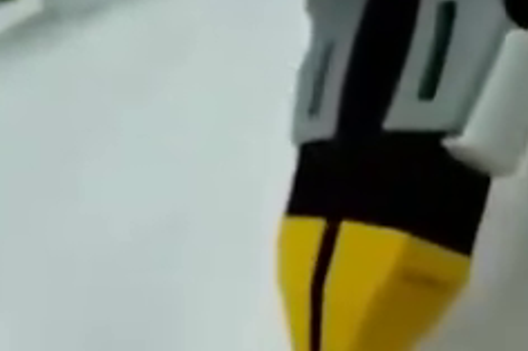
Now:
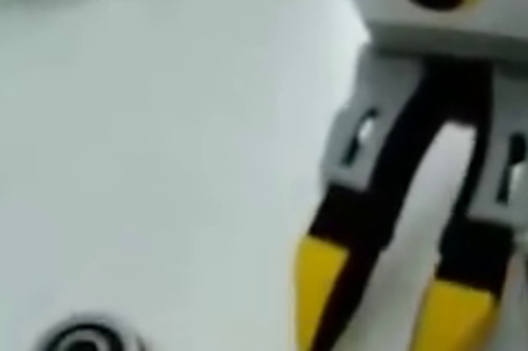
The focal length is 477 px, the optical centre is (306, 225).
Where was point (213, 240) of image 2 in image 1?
[195, 259]
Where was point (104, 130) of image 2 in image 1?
[85, 161]
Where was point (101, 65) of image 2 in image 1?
[83, 95]
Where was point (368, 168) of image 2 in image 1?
moved
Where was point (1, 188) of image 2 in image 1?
out of view
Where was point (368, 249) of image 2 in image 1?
moved
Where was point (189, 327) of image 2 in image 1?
out of view
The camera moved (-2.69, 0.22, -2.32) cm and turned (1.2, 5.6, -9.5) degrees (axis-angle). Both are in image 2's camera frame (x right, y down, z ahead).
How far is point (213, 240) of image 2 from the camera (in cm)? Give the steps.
In image 1: (195, 259)
Lens distortion: small
Corrected for the turn = (195, 259) rotated by (-1.2, -5.6, 9.5) degrees = (139, 247)
Shift in x = 139 - 213 = -74 px
Pixels from centre = 139 - 306 = -167 px
Depth = (focal length · move right - pixels from centre · move ahead) / shift = (477 · (-2.69) - (-167) · (-2.32)) / (-74) = (-1283.13 - 387.44) / (-74) = -1670.57 / (-74) = 22.6 cm
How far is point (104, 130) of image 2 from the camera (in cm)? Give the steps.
In image 1: (85, 161)
Lens distortion: too large to triangulate
Depth ≈ 29.2 cm
